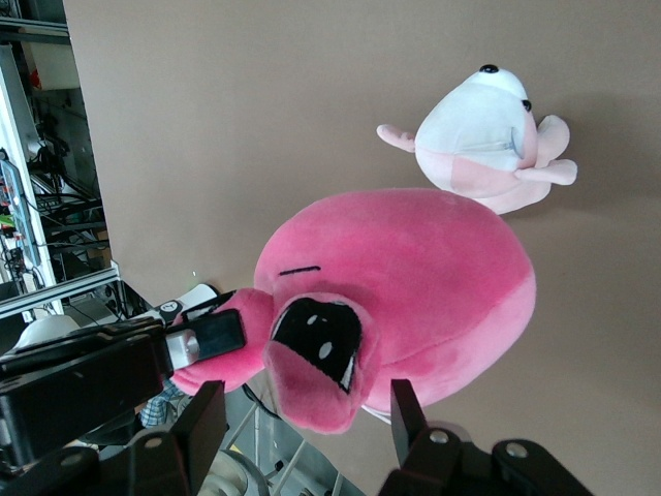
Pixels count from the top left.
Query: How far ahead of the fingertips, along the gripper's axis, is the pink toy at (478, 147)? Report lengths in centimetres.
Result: 17.0 cm
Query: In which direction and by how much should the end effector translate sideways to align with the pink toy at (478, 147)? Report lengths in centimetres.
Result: 12.9 cm to the right
